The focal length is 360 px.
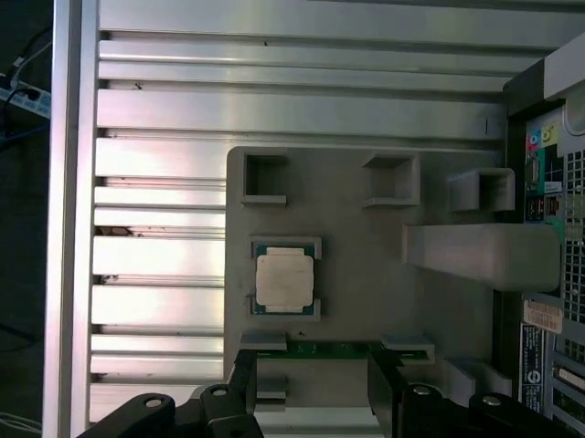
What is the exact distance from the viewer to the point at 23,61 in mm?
1076

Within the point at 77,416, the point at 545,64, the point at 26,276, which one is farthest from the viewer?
the point at 26,276

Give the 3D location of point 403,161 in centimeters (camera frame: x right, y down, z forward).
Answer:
(8.3, -4.6, 26.7)

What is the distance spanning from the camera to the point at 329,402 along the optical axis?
0.290m

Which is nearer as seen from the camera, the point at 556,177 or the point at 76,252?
the point at 556,177

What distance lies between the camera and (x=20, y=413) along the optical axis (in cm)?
109.9

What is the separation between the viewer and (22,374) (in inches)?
43.01

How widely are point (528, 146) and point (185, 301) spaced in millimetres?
298

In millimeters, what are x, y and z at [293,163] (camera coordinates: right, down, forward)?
(2, -48, 289)

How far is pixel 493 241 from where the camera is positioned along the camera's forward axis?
0.515 feet

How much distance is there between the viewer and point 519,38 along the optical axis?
30.0cm

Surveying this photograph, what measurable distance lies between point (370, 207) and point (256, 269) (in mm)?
101

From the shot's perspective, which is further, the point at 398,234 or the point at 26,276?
the point at 26,276

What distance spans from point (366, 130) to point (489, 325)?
0.189 m

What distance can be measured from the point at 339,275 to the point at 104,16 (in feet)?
0.931

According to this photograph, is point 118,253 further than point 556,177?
Yes

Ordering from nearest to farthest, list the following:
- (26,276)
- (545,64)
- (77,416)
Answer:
(545,64)
(77,416)
(26,276)

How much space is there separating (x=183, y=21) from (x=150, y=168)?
124 millimetres

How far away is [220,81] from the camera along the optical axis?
0.295 meters

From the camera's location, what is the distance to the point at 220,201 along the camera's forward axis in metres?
0.294

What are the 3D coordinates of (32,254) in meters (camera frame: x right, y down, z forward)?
(-0.783, 0.090, 1.085)

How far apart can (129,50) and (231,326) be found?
0.239 m

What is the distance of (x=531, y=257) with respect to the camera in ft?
0.500
